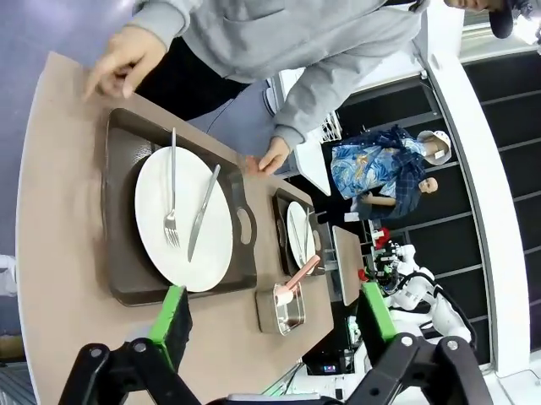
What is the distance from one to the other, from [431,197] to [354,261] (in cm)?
249.0

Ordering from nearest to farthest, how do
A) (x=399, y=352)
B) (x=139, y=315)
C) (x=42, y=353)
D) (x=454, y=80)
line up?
(x=399, y=352), (x=42, y=353), (x=139, y=315), (x=454, y=80)

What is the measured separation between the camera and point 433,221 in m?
4.22

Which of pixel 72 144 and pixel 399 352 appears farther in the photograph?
pixel 72 144

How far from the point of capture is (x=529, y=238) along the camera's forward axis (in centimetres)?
322.2

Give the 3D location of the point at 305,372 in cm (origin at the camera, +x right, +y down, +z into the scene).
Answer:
(14.3, 66.4, 110.3)

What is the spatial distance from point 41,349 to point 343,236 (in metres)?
2.32

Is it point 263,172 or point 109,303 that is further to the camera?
point 263,172

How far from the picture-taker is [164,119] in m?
0.54

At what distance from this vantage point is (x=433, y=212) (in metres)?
4.23

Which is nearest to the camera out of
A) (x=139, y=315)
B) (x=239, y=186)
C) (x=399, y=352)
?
(x=399, y=352)

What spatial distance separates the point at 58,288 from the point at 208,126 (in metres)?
1.98

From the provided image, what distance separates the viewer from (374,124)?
15.746 feet

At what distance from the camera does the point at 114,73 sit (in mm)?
383

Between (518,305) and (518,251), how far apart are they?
0.77m

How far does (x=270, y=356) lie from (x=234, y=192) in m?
0.41

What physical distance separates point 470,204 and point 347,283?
3.09m

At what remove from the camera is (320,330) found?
3.481 ft

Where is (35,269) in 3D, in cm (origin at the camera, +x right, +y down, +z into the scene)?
(-25.9, 6.9, 26.4)

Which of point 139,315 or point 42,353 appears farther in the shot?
point 139,315

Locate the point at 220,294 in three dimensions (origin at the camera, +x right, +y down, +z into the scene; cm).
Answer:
(-9.7, 16.9, 57.6)

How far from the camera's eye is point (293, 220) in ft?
3.38

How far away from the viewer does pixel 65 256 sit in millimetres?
306
